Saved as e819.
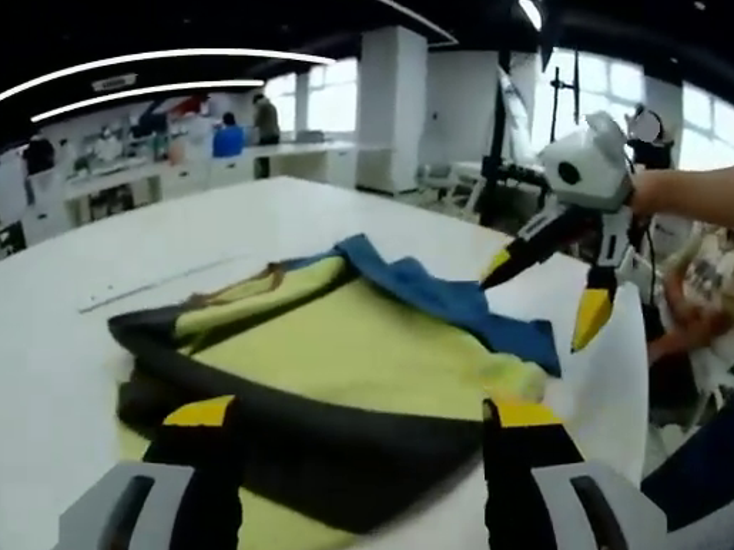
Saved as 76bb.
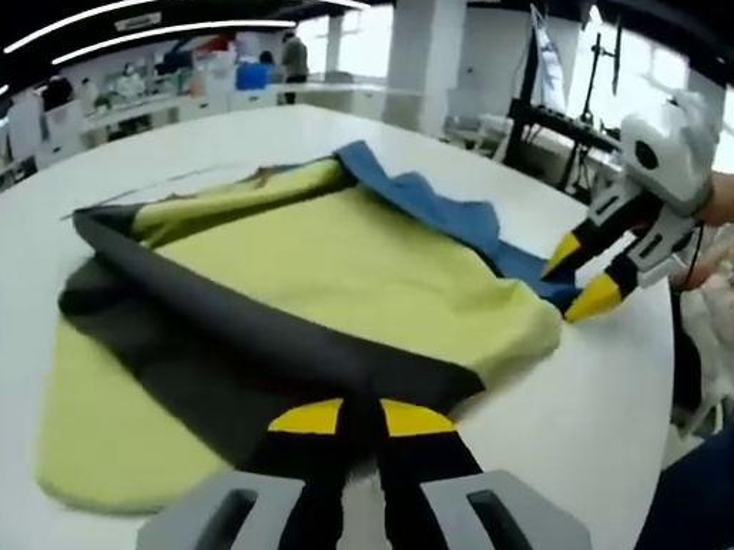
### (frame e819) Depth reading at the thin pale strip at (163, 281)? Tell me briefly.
Approximately 0.364 m.

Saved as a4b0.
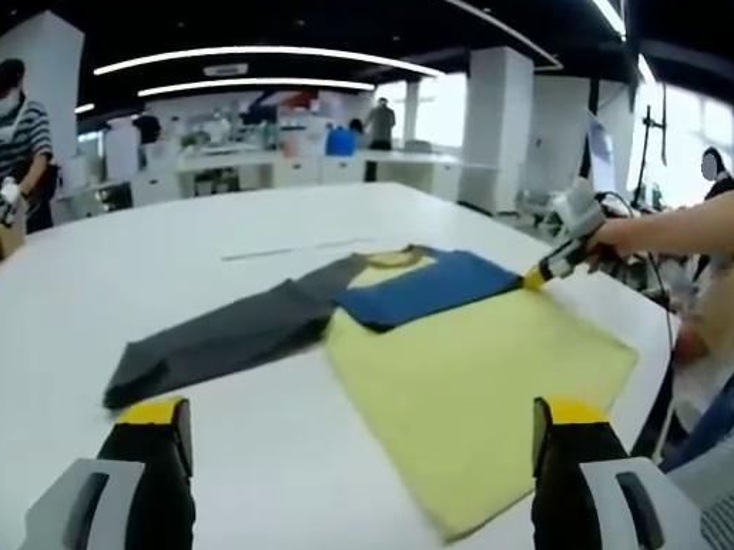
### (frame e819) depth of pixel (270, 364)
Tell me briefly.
0.247 m.

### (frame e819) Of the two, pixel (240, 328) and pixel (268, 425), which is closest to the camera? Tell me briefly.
Going with pixel (268, 425).

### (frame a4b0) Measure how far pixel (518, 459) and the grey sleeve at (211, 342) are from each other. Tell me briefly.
It's about 0.321 m.

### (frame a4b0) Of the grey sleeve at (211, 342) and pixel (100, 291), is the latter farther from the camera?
Yes

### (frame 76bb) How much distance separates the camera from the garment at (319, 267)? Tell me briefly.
0.213 m from the camera.

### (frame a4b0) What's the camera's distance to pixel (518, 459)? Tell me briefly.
Roughly 0.190 m from the viewpoint.

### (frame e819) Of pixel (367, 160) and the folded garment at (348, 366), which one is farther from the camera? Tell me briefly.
That's pixel (367, 160).

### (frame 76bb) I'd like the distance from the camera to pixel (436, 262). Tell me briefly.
It's about 0.230 m away.

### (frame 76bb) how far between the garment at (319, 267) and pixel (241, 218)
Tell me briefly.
approx 0.106 m

